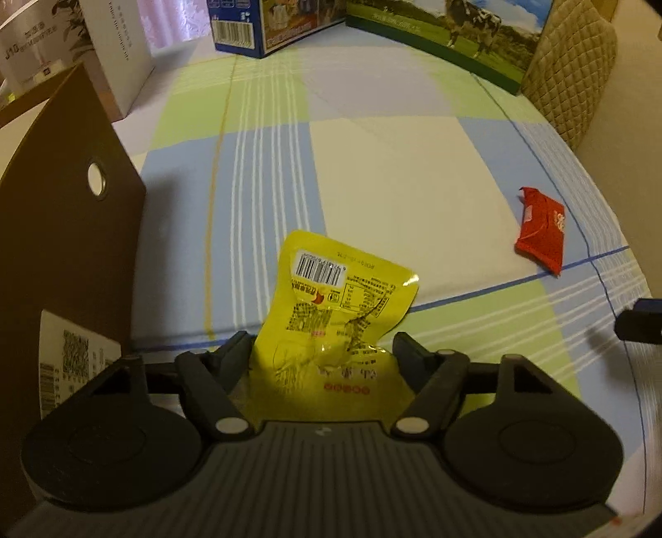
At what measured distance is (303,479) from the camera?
1.79 inches

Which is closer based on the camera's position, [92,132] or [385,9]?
[92,132]

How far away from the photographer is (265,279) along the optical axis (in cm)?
17.7

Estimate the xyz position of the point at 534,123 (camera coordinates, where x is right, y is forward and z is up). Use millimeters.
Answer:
(246, 269, 161)

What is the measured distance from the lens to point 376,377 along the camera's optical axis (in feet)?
0.456

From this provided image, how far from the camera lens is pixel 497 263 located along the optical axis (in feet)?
0.605

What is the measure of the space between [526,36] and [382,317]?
14.11 inches

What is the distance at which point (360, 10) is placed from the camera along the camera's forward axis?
333 mm

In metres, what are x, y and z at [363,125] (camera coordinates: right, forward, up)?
(0.035, 0.244, 0.117)

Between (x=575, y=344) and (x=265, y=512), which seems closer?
(x=265, y=512)

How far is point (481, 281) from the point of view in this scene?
0.587ft

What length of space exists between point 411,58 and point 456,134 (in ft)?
0.523

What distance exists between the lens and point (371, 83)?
279 millimetres

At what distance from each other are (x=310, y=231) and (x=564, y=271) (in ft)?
0.639

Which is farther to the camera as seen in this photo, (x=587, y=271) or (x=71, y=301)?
(x=587, y=271)

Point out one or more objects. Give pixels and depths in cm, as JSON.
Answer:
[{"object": "yellow packet", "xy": [335, 314], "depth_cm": 15.3}]

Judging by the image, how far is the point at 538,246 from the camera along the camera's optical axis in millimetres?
179

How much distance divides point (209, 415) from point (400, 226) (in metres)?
0.165
